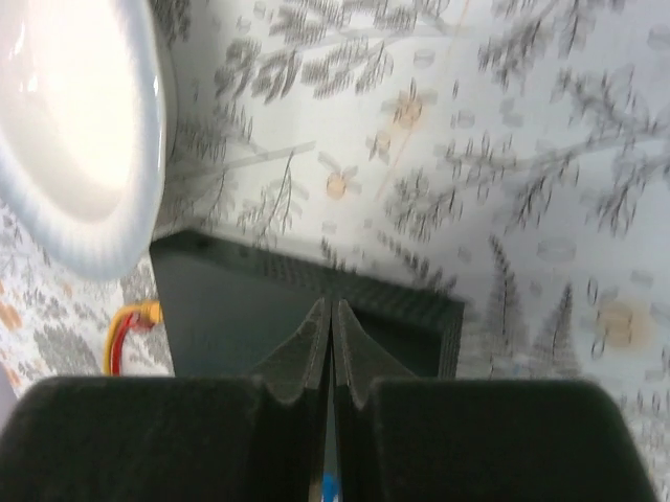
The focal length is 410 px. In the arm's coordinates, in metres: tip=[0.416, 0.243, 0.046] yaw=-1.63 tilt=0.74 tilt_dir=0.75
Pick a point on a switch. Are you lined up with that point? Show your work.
Switch: pixel (230, 315)
Going straight down, the gripper lands at: (360, 287)
Offset right in the image ≈ -0.062 m
Offset up in the image ≈ -0.026 m
Image right, in the arm's axes = (cos(yaw), sin(yaw)) = (cos(-1.63), sin(-1.63)) = (-0.059, -0.998)
Image up, in the arm's axes = (-sin(yaw), cos(yaw)) = (0.998, -0.059)
Move = offset right × image right + offset up × image up = -0.062 × (-0.059, -0.998) + (-0.026) × (0.998, -0.059) = (-0.022, 0.063) m
Target = tip + move = (0.416, 0.243) + (-0.022, 0.063) = (0.394, 0.306) m
Distance to move = √((-0.022)² + 0.063²) = 0.067 m
Lined up (within 0.02 m)? 0.067 ≥ 0.02, so no
